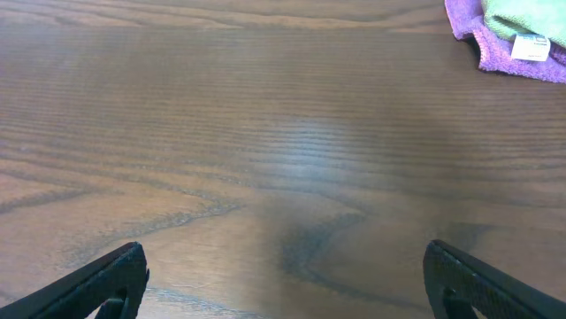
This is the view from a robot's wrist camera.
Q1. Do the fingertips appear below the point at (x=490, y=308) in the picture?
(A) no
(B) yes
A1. A

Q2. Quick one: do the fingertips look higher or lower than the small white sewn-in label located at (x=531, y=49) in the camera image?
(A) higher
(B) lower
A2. B

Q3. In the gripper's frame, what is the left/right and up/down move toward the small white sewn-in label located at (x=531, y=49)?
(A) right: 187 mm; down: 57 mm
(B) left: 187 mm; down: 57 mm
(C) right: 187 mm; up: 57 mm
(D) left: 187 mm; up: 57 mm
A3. C

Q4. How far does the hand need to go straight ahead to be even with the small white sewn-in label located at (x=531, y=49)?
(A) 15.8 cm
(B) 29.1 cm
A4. A

